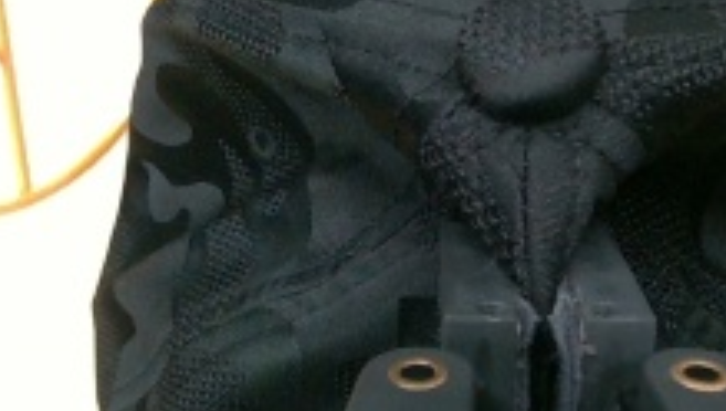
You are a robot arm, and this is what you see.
<question>Checking: how far is the spot at pixel x=611, y=97 from my camera right now?</question>
<answer>approximately 3.1 inches</answer>
<question>Say the depth of the spot at pixel x=286, y=28.</question>
<answer>approximately 3.7 inches</answer>
<question>Checking: how far is the spot at pixel x=366, y=130 from the spot at pixel x=488, y=117?</question>
<answer>approximately 0.7 inches</answer>
<question>Depth to the spot at pixel x=488, y=117, please.</question>
<answer>approximately 3.1 inches</answer>
<question>how far away is the spot at pixel x=326, y=246 from the camera in this shot</question>
<answer>approximately 3.9 inches</answer>
<question>the camera and the spot at pixel x=701, y=14 less than 7 inches apart? Reply YES or NO.</question>
<answer>YES</answer>
<question>From where this photo was taken, how far away is the spot at pixel x=605, y=34?</question>
<answer>approximately 3.2 inches</answer>
<question>If you measured straight from the spot at pixel x=286, y=28 to the spot at pixel x=605, y=34 with a ruler, what would you get?</question>
<answer>approximately 1.6 inches</answer>
